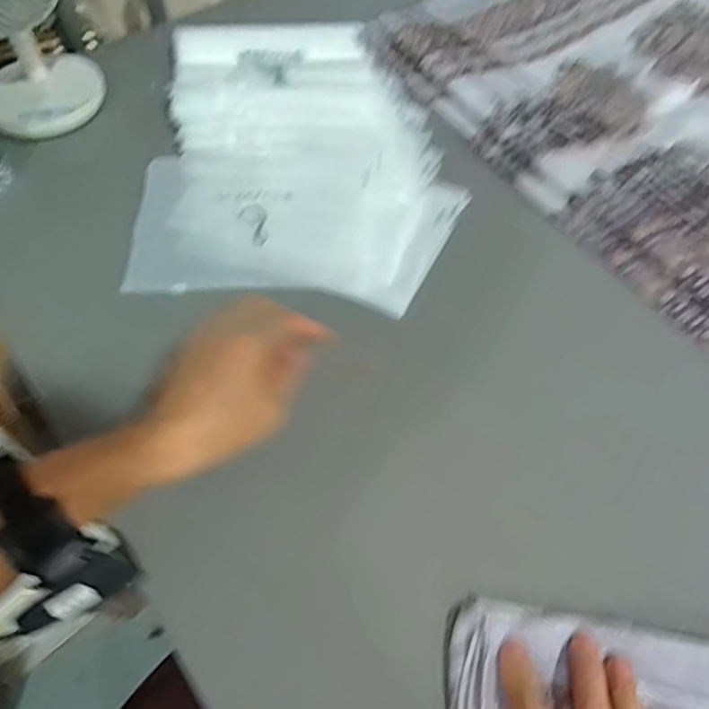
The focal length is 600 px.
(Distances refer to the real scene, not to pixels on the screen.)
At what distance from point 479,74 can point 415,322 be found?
36.5 cm

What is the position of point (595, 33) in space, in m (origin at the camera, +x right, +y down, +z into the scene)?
(0.302, -0.402, 0.749)

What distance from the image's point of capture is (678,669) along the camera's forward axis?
363 mm

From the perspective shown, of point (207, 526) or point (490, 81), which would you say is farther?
point (490, 81)

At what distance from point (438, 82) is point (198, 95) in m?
0.281

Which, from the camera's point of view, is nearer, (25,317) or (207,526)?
(207,526)

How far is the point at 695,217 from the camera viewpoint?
1.871ft

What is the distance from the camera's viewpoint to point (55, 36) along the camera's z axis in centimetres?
77.0

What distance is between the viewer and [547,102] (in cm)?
66.8

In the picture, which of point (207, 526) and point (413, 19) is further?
point (413, 19)

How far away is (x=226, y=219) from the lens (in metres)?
0.579

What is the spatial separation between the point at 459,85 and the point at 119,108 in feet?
1.300

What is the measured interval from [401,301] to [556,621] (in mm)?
285

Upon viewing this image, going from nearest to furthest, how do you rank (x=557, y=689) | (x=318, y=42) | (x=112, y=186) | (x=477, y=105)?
(x=557, y=689) < (x=112, y=186) < (x=477, y=105) < (x=318, y=42)

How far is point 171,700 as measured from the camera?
1.428ft

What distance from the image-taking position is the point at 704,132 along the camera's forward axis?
63.4cm

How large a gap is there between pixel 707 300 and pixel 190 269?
46.9 cm

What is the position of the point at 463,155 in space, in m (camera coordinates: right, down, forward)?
(0.119, -0.217, 0.652)

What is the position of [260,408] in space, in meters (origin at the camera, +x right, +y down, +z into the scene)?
(-0.063, 0.036, 0.401)

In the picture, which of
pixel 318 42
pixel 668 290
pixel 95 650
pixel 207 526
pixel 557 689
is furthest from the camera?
pixel 95 650

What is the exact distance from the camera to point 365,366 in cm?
49.5

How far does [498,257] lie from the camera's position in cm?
57.4

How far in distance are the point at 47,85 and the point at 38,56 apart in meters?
0.036
